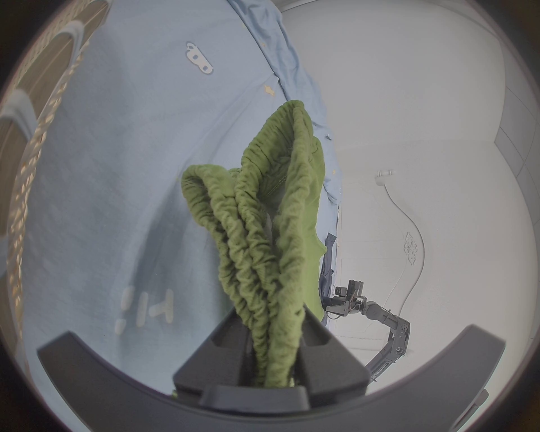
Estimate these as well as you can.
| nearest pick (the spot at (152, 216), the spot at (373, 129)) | the spot at (152, 216) |
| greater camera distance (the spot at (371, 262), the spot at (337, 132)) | the spot at (337, 132) |
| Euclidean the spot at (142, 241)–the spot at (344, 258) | 112.5cm |
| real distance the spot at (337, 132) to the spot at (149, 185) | 177.4cm |
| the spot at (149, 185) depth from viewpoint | 8.2cm |
